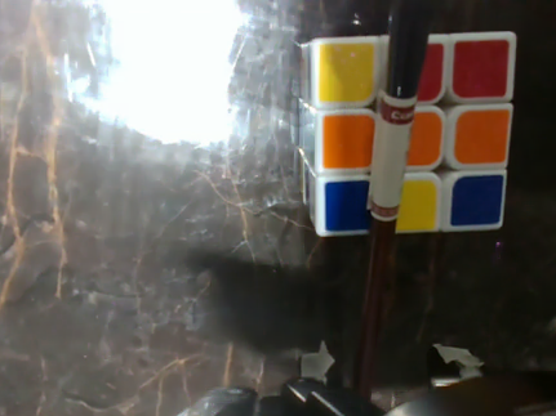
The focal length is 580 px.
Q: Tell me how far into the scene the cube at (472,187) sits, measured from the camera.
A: 6.6 inches.
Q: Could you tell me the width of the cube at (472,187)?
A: 0.7 inches.
